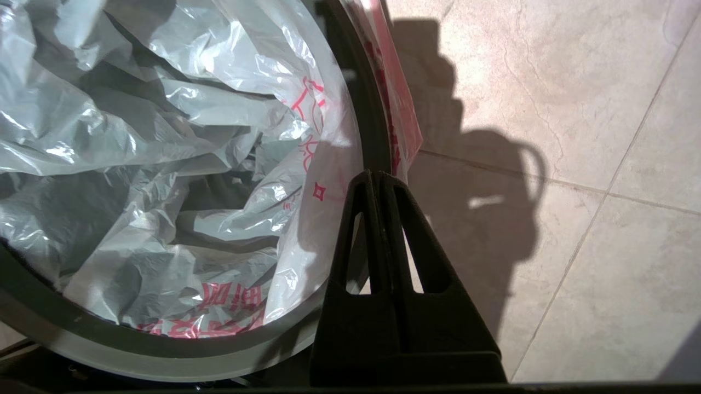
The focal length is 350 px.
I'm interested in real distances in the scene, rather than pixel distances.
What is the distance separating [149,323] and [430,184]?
1.081 feet

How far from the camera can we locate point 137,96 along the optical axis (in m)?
0.226

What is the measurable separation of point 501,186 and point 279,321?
337 mm

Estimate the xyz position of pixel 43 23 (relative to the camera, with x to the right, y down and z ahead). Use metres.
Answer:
(-0.160, -0.091, 0.183)

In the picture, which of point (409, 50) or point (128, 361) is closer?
point (128, 361)

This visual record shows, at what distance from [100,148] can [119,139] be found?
0.036 ft

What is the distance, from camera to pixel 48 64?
0.189 meters

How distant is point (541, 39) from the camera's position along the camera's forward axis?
1.152 feet

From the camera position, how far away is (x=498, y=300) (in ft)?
1.580

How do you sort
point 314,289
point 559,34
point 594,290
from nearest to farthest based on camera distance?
1. point 314,289
2. point 559,34
3. point 594,290

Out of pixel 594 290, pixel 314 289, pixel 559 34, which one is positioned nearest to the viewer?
pixel 314 289

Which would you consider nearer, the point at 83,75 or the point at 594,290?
the point at 83,75

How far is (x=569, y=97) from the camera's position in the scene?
36.9 cm

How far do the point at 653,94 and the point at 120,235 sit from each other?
49.1 cm

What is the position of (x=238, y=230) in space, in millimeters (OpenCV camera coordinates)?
(-83, 24, 260)

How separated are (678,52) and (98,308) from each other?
52.5cm

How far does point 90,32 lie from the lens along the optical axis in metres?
0.190

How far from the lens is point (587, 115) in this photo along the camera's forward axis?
0.373 metres

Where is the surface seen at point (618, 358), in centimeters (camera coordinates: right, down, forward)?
(36.8, 22.1, 47.9)

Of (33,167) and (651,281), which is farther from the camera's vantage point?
(651,281)

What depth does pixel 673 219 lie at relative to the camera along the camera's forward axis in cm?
39.9

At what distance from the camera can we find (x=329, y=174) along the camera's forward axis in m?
0.155

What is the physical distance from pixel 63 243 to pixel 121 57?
0.116m
